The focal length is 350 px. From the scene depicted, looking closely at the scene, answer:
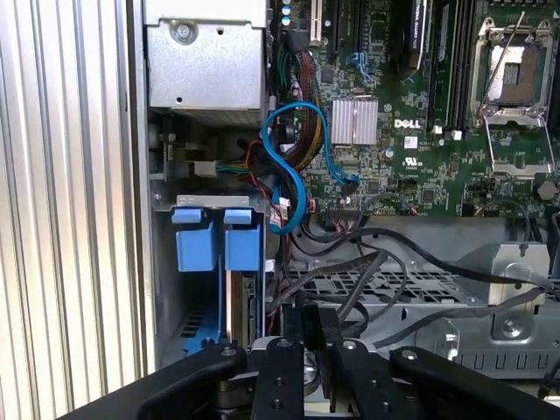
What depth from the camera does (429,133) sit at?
13.46 inches

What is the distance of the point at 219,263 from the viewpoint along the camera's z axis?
9.34 inches

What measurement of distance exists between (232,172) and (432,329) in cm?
19.8

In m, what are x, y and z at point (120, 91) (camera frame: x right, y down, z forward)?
(-0.164, -0.126, 0.351)

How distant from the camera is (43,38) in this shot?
0.338 m

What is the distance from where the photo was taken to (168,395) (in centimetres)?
8.9

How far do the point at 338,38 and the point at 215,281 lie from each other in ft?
0.911

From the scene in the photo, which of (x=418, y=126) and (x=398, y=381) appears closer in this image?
(x=398, y=381)

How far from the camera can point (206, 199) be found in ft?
0.694

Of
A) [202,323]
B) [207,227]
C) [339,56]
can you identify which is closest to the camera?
[207,227]

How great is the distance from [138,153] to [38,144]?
0.237 meters

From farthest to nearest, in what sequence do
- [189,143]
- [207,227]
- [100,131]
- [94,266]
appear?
[94,266], [100,131], [189,143], [207,227]

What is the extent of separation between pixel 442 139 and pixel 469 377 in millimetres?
292

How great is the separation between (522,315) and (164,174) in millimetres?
309

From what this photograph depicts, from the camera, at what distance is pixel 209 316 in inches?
11.98

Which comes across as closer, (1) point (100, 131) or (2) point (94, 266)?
(1) point (100, 131)

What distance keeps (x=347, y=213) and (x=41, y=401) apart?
414 millimetres

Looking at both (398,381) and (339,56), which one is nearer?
(398,381)

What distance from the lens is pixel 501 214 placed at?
358 millimetres

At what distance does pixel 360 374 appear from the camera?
9.6 centimetres

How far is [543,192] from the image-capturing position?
13.84 inches

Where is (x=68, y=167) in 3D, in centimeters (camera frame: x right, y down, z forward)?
(-22.2, -4.9, 35.9)

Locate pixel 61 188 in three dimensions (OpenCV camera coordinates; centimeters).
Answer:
(-23.2, -2.7, 36.2)
